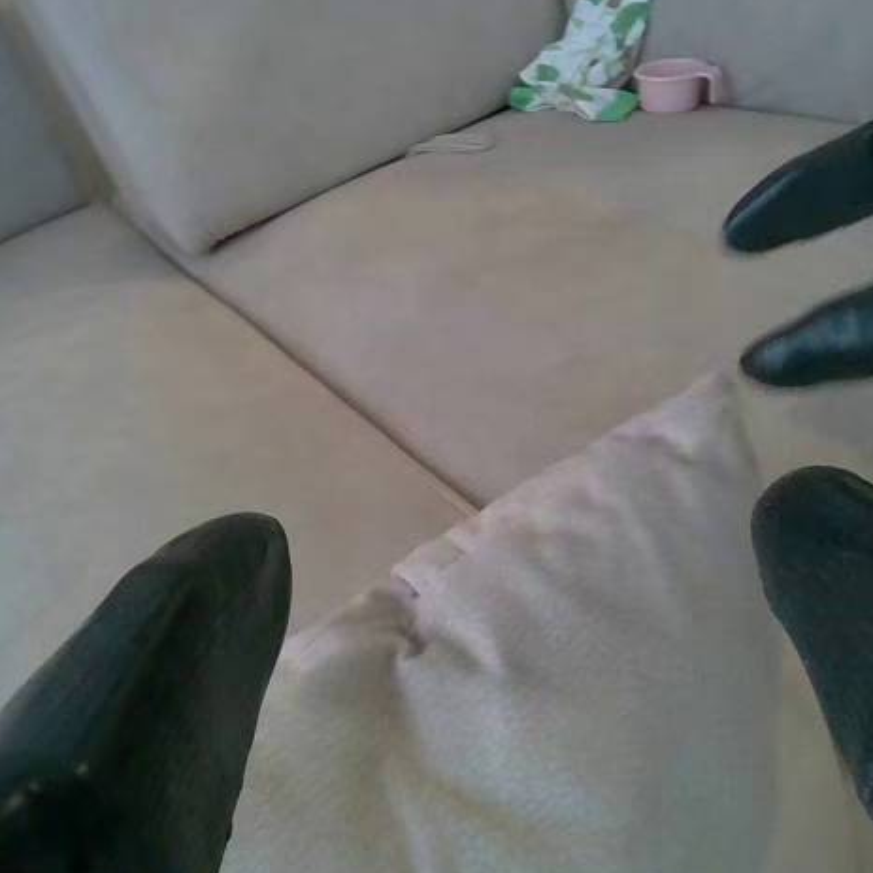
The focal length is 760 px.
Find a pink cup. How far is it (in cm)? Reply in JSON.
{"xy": [677, 82], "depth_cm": 82.4}
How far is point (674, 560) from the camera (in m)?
0.240
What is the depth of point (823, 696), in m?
0.087
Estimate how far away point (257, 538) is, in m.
0.095
